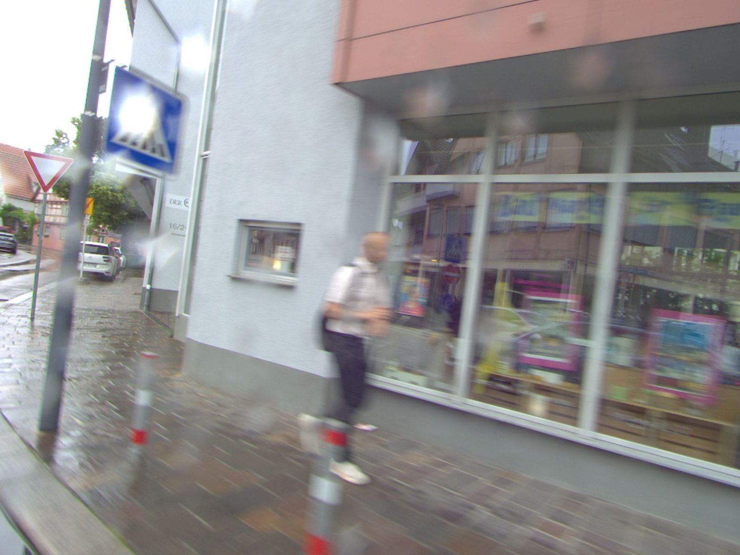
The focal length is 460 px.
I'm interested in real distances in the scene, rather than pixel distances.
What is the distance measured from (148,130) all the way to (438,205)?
559cm

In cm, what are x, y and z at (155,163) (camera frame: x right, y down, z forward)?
(-201, -102, 428)

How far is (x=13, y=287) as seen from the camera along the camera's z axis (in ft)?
46.6

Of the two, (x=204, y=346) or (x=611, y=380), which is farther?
(x=204, y=346)

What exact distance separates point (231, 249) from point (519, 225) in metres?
3.42

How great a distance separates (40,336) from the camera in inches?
292

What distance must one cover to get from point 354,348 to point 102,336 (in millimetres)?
6500

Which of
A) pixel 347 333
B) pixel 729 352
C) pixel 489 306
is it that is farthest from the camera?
pixel 489 306

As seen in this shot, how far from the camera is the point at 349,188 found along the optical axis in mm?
4838

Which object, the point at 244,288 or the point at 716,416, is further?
the point at 244,288

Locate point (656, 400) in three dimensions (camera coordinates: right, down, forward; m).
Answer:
(2.44, 1.01, 3.89)

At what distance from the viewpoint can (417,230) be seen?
8506mm

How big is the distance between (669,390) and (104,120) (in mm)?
5257

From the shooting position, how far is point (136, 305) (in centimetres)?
1314

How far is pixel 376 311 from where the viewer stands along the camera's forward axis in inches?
137

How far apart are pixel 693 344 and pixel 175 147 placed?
4961 mm

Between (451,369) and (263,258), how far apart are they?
2.65m

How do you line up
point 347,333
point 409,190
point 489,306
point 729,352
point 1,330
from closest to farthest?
point 347,333, point 729,352, point 409,190, point 489,306, point 1,330

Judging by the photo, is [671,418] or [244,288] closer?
[671,418]

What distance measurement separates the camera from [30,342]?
6.94 meters

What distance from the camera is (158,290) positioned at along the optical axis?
12198 mm

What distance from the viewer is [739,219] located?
3.50 m

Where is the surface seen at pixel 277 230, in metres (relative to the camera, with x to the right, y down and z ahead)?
(-1.09, -0.54, 5.42)
